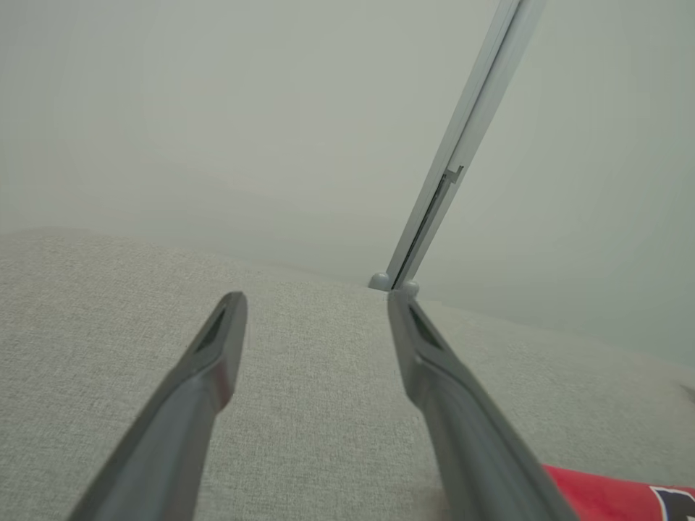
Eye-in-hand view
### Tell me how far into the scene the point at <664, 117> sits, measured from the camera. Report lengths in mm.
675 millimetres

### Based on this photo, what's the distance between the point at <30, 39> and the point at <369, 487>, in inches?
32.6 inches

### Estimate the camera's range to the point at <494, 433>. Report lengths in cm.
6.2 centimetres

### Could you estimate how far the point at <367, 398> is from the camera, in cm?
27.5 centimetres

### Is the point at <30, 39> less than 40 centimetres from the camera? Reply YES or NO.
NO

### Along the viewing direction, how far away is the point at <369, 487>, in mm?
211 millimetres

